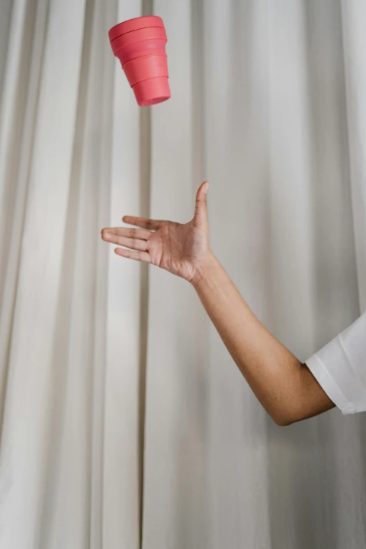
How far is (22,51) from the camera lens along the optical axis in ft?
3.99

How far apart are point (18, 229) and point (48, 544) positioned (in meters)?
0.66

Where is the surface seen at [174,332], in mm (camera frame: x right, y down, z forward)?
(-17, 115, 963)

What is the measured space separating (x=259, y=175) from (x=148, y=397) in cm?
49

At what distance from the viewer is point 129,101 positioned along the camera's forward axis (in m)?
1.06

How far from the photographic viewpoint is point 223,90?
3.29 ft

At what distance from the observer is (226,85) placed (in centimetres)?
100

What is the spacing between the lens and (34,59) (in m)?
1.16

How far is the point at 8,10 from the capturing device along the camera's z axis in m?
1.26

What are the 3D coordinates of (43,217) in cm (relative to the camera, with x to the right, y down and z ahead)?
(-30, -12, 105)

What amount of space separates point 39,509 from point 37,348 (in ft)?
1.06

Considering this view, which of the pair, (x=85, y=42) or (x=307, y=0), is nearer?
(x=307, y=0)

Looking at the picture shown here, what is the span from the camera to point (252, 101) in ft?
3.23

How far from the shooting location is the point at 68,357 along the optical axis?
3.42ft

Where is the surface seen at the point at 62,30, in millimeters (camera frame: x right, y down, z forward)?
(-273, -554, 1094)

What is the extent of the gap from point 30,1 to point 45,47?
239 millimetres

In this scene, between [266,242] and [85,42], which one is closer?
[266,242]

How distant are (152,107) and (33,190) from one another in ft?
1.03

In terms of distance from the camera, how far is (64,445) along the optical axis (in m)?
1.00

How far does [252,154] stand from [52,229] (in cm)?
45

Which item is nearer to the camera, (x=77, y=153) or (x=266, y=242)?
(x=266, y=242)
